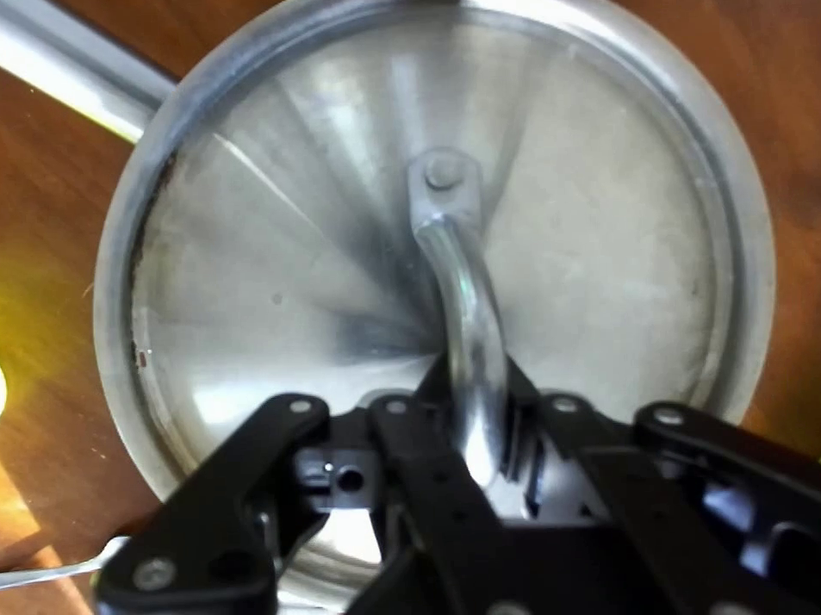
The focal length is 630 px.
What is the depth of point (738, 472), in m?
0.106
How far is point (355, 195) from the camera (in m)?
0.167
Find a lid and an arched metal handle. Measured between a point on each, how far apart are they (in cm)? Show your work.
Lid: at (264, 284), depth ≈ 17.3 cm
Arched metal handle: at (444, 172), depth ≈ 16.3 cm
Difference across the image ≈ 5.6 cm
Depth difference = 17.3 − 16.3 = 1.0 cm
Distance = √(difference across the image² + depth difference²) = √(5.6² + 1.0²) = 5.7 cm
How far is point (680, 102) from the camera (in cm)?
16.1
